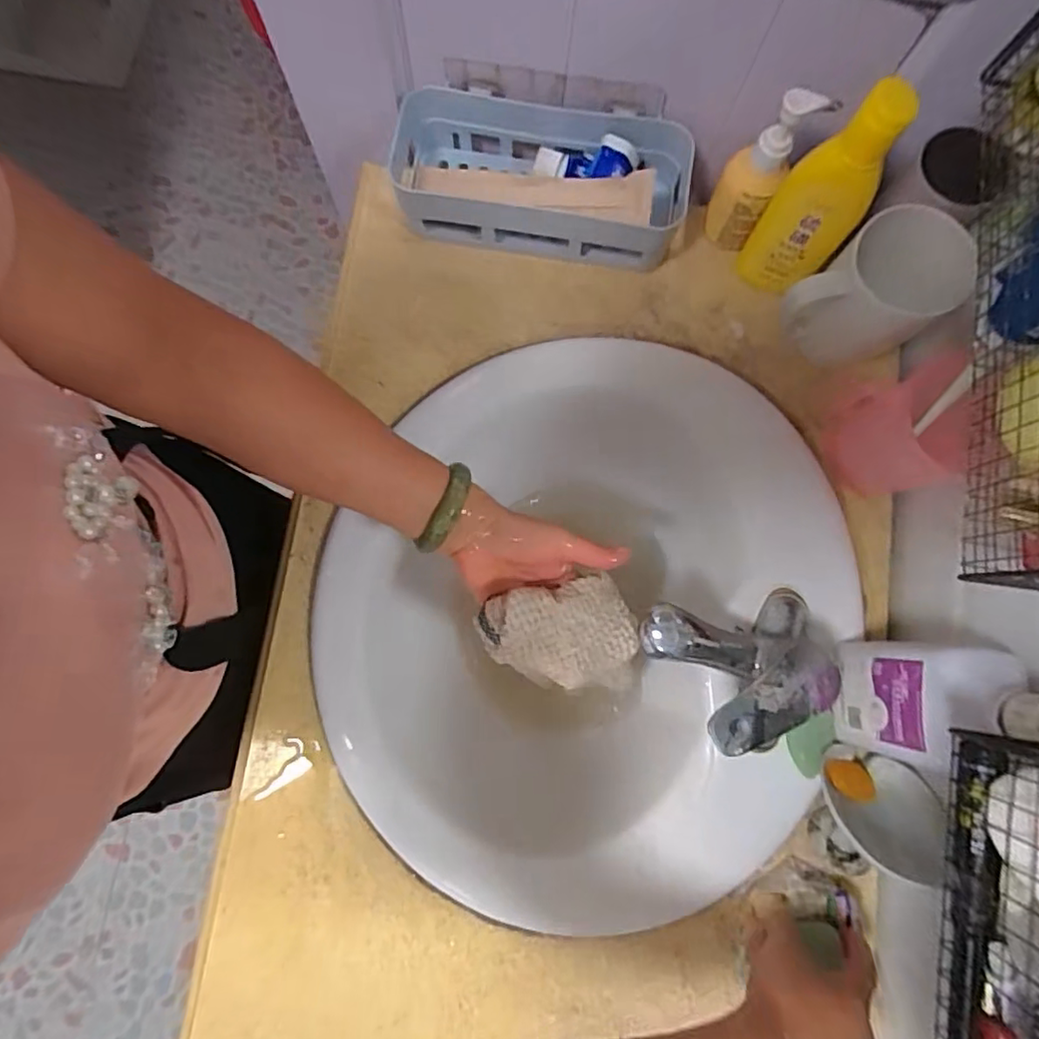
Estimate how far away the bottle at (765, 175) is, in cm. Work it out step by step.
Opposite edges: (813, 91), (709, 240)
Real span ~ 14.9 cm
Span in pixels = sqrt((813 - 709)**2 + (240 - 91)**2) = 182 px
Focal length ~ 590 px
Distance = focal length * real span / span in pixels = 590 * 14.9 / 182 = 48.3 cm
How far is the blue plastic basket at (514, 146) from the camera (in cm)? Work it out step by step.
Opposite edges: (388, 157), (690, 200)
Real span ~ 26.8 cm
Span in pixels = sqrt((690 - 388)**2 + (200 - 157)**2) = 305 px
Distance = focal length * real span / span in pixels = 590 * 26.8 / 305 = 51.8 cm
